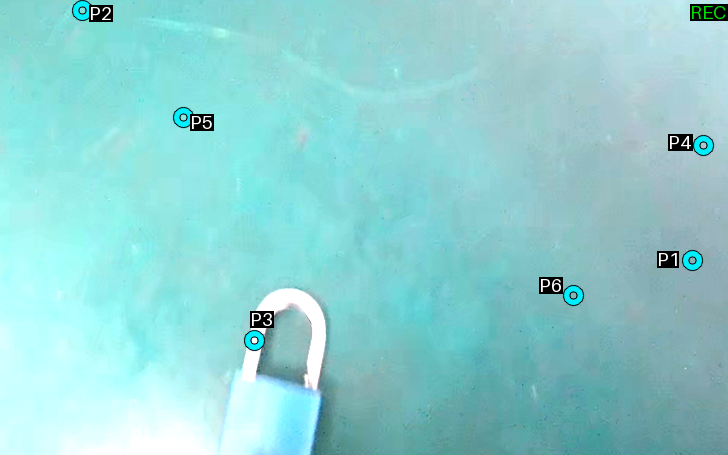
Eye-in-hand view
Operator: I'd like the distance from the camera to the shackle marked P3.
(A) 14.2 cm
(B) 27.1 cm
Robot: A
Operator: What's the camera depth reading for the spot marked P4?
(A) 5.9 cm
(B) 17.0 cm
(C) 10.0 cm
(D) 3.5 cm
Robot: B
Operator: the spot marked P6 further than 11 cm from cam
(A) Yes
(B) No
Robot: A
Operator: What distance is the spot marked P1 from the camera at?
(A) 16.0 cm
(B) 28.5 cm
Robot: A
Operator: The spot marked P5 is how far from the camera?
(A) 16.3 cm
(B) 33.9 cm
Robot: A
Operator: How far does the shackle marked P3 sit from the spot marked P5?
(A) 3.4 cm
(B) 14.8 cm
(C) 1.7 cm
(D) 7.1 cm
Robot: D
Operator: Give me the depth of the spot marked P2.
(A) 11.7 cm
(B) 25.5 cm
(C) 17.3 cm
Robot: C
